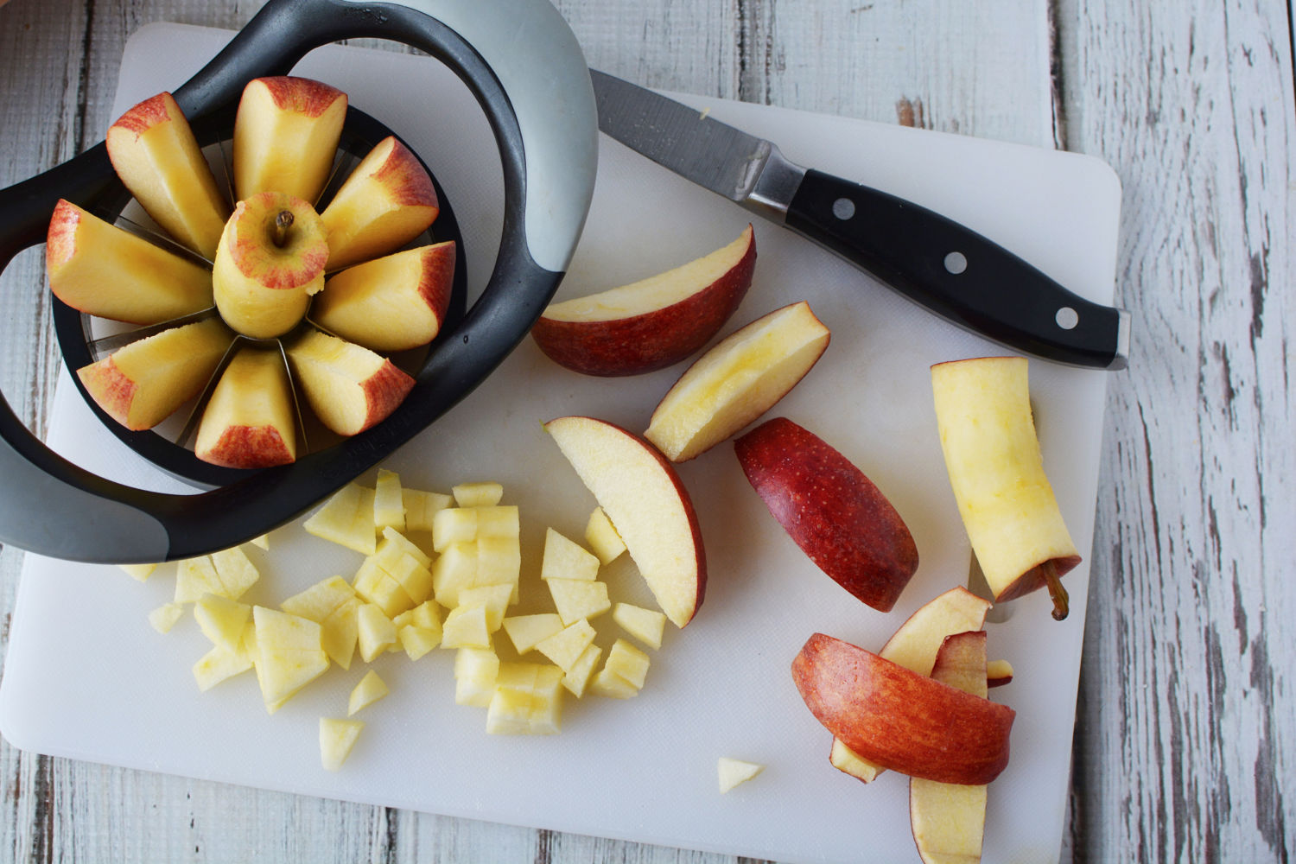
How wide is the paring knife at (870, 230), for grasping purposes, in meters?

My estimate is 0.024 meters.

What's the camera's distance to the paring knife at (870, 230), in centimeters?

Depth: 41.2 centimeters.

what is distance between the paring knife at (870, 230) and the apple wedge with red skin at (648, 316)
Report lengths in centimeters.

Roughly 7.8 centimeters.

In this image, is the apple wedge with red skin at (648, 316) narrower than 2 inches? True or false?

true

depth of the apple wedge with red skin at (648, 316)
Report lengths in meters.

The camera is 0.391 meters from the apple wedge with red skin at (648, 316).

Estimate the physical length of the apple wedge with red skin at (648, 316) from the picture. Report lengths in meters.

close to 0.068 meters

